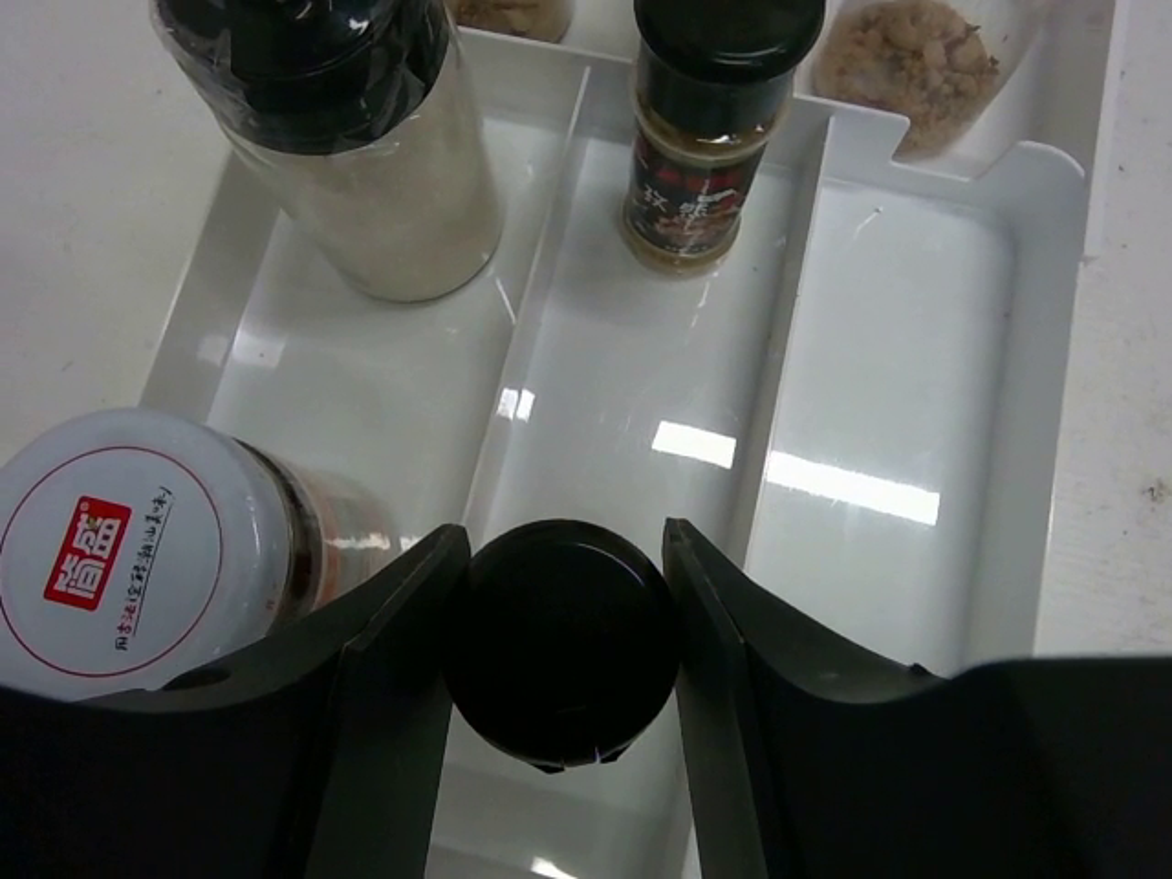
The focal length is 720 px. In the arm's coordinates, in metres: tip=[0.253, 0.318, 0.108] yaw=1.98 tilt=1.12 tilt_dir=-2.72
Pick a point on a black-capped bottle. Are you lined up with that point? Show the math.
Black-capped bottle: at (559, 669)
Spot straight below the gripper: (565, 539)
Error right in the picture ≈ 0.000 m
Error up in the picture ≈ -0.024 m
Picture right, in the arm's axes = (cos(yaw), sin(yaw)) = (cos(1.98), sin(1.98)) = (-0.398, 0.917)
Picture up, in the arm's axes = (-sin(yaw), cos(yaw)) = (-0.917, -0.398)
Move = error right × picture right + error up × picture up = 0.000 × (-0.398, 0.917) + (-0.024) × (-0.917, -0.398) = (0.022, 0.010) m
Goal = tip + move = (0.253, 0.318) + (0.022, 0.010) = (0.275, 0.328) m
Length of the move = √(0.022² + 0.010²) = 0.024 m
Lined up (within 0.02 m)? 0.024 ≥ 0.02, so no
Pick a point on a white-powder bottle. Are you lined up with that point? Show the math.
White-powder bottle: at (358, 165)
Spot straight below the gripper: (565, 539)
Error right in the picture ≈ -0.049 m
Error up in the picture ≈ 0.089 m
Picture right, in the arm's axes = (cos(yaw), sin(yaw)) = (cos(1.98), sin(1.98)) = (-0.398, 0.917)
Picture up, in the arm's axes = (-sin(yaw), cos(yaw)) = (-0.917, -0.398)
Move = error right × picture right + error up × picture up = -0.049 × (-0.398, 0.917) + 0.089 × (-0.917, -0.398) = (-0.062, -0.080) m
Goal = tip + move = (0.253, 0.318) + (-0.062, -0.080) = (0.191, 0.238) m
Length of the move = √((-0.062)² + (-0.080)²) = 0.101 m
Lined up (within 0.02 m)? 0.101 ≥ 0.02, so no
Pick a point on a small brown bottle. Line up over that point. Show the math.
Small brown bottle: at (700, 154)
Spot straight below the gripper: (565, 539)
Error right in the picture ≈ 0.033 m
Error up in the picture ≈ 0.097 m
Picture right, in the arm's axes = (cos(yaw), sin(yaw)) = (cos(1.98), sin(1.98)) = (-0.398, 0.917)
Picture up, in the arm's axes = (-sin(yaw), cos(yaw)) = (-0.917, -0.398)
Move = error right × picture right + error up × picture up = 0.033 × (-0.398, 0.917) + 0.097 × (-0.917, -0.398) = (-0.102, -0.008) m
Goal = tip + move = (0.253, 0.318) + (-0.102, -0.008) = (0.151, 0.310) m
Length of the move = √((-0.102)² + (-0.008)²) = 0.102 m
Already lined up (within 0.02 m)? 0.102 ≥ 0.02, so no
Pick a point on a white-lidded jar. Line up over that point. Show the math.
White-lidded jar: at (138, 539)
Spot straight below the gripper: (565, 539)
Error right in the picture ≈ -0.083 m
Error up in the picture ≈ 0.000 m
Picture right, in the arm's axes = (cos(yaw), sin(yaw)) = (cos(1.98), sin(1.98)) = (-0.398, 0.917)
Picture up, in the arm's axes = (-sin(yaw), cos(yaw)) = (-0.917, -0.398)
Move = error right × picture right + error up × picture up = -0.083 × (-0.398, 0.917) + 0.000 × (-0.917, -0.398) = (0.033, -0.076) m
Goal = tip + move = (0.253, 0.318) + (0.033, -0.076) = (0.286, 0.242) m
Length of the move = √(0.033² + (-0.076)²) = 0.083 m
Already lined up (within 0.02 m)? 0.083 ≥ 0.02, so no
